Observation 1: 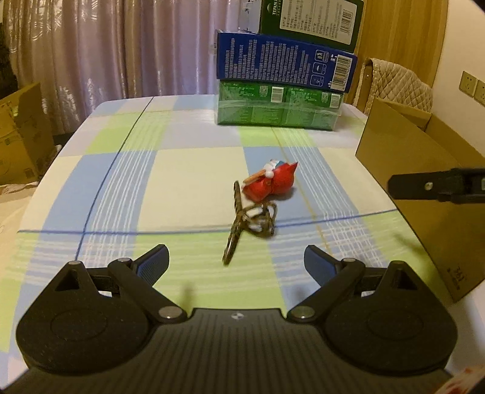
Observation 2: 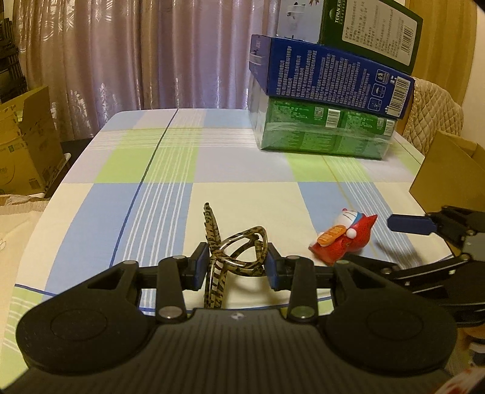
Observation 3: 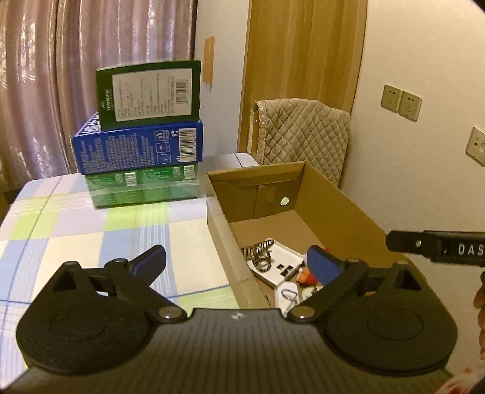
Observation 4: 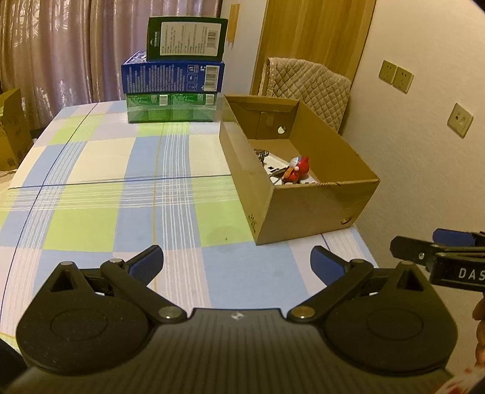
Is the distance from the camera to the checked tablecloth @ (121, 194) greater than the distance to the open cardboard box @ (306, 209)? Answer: Yep.
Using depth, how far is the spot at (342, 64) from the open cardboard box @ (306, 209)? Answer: 33.6 inches.
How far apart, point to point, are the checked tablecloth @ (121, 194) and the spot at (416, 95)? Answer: 39.1 inches.
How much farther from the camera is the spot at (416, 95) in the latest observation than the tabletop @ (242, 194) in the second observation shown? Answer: 11.7 inches.
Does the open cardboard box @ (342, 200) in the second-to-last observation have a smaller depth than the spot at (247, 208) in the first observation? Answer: Nope.
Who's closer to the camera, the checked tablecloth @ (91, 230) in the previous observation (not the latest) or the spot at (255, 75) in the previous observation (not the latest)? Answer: The checked tablecloth @ (91, 230) in the previous observation (not the latest).
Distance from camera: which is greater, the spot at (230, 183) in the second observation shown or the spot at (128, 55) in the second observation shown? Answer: The spot at (128, 55) in the second observation shown.
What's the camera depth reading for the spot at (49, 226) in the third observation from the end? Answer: 8.3 inches.
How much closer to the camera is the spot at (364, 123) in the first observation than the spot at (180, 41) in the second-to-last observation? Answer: 22.9 inches.
